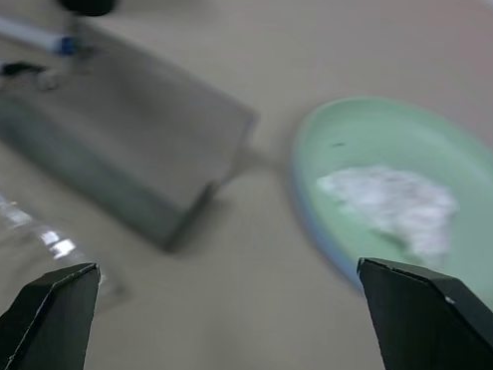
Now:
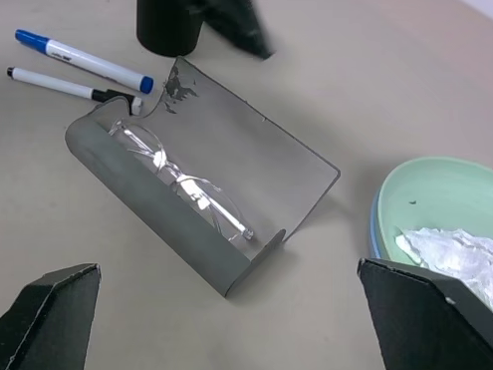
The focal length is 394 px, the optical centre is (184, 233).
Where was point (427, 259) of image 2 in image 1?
[351, 196]
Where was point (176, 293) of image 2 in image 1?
[115, 256]
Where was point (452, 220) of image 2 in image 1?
[373, 158]
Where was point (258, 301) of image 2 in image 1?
[196, 254]
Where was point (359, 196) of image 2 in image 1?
[286, 143]
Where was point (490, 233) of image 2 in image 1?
[406, 166]
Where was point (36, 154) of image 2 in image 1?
out of view
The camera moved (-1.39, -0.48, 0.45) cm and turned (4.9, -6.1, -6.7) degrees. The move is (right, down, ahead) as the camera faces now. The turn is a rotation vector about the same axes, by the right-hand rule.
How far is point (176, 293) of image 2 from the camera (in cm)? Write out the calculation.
Match in image 1: (115, 256)
Lens distortion: small
Corrected for the turn = (115, 256) rotated by (-4.9, 6.1, 6.7) degrees = (153, 284)
Parallax in x = 153 − 176 = -23 px
Pixels from centre = 153 − 184 = -31 px
Depth = (focal length × move right − pixels from centre × move ahead) / parallax = (394 × (-1.39) − (-31) × 0.45) / (-23) = (-547.66 − (-13.95)) / (-23) = -533.71 / (-23) = 23.2 cm
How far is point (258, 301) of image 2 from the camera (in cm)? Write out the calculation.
Match in image 1: (196, 254)
Lens distortion: small
Corrected for the turn = (196, 254) rotated by (-4.9, 6.1, 6.7) degrees = (234, 292)
Parallax in x = 234 − 258 = -24 px
Pixels from centre = 234 − 184 = 50 px
Depth = (focal length × move right − pixels from centre × move ahead) / parallax = (394 × (-1.39) − 50 × 0.45) / (-24) = (-547.66 − 22.5) / (-24) = -570.16 / (-24) = 23.8 cm
